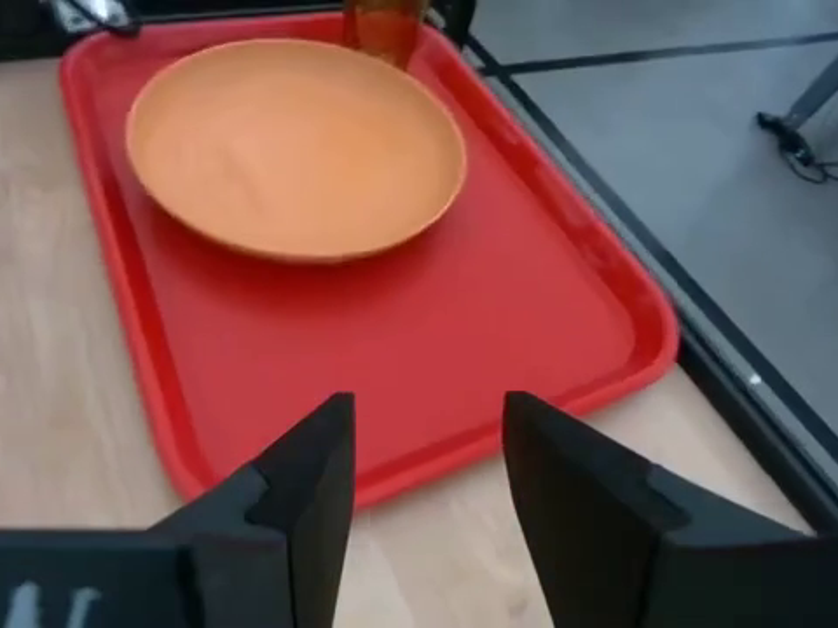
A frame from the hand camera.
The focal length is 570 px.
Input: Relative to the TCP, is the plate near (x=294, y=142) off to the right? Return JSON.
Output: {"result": false}
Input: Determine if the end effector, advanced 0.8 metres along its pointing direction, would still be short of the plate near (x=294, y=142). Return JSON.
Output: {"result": false}
